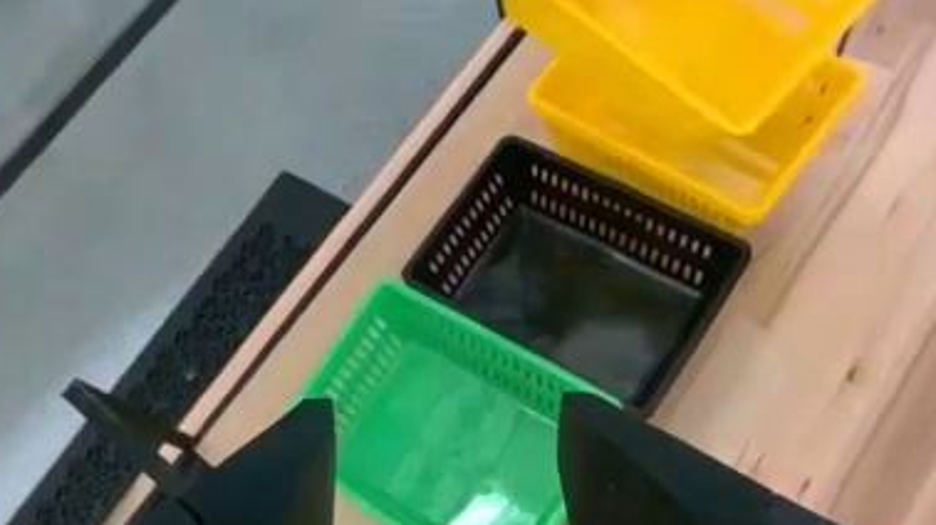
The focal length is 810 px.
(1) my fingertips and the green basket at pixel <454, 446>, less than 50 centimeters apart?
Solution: yes
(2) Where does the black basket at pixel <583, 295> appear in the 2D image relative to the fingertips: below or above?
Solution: above
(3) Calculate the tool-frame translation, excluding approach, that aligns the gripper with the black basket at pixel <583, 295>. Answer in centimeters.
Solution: 12.0 centimeters right; 11.4 centimeters down
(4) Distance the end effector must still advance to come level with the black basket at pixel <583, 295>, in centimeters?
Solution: roughly 36.7 centimeters
